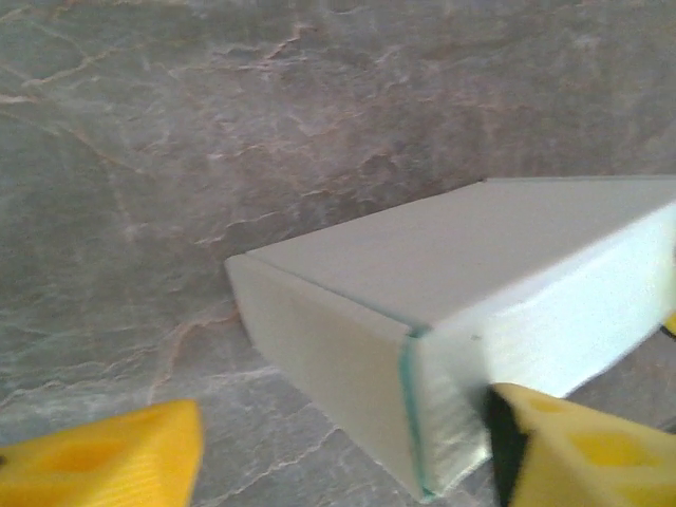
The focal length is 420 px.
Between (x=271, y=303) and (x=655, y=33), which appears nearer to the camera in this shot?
(x=271, y=303)

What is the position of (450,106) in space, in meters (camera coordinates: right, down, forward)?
(0.060, -0.076, 0.212)

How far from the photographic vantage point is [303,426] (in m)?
0.194

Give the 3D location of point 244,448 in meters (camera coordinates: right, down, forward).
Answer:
(-0.038, 0.084, 0.179)

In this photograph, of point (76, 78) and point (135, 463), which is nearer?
point (135, 463)

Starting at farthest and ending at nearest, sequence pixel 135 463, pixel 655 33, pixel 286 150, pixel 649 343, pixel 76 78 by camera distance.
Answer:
pixel 649 343 → pixel 655 33 → pixel 286 150 → pixel 76 78 → pixel 135 463

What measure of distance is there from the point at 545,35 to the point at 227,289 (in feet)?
0.769

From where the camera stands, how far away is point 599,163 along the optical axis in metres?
0.298

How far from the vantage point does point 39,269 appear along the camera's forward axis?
0.130 m

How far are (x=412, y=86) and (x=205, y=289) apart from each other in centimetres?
13.3

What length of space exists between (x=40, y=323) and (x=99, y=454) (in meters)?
0.085

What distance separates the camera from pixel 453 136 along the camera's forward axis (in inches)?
8.53

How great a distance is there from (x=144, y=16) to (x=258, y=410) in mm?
155

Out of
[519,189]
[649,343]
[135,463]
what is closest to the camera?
[135,463]

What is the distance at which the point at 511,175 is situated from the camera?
0.812ft

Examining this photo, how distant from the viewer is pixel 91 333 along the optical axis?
0.141 m

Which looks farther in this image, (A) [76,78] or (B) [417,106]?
(B) [417,106]

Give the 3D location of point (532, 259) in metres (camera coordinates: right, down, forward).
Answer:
(0.059, 0.001, 0.122)

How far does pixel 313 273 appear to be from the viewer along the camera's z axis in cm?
13.0

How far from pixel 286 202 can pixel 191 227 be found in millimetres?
40

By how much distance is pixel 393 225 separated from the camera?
17.4 centimetres

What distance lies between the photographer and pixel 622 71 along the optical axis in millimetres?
296

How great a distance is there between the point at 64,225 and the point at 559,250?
6.09 inches
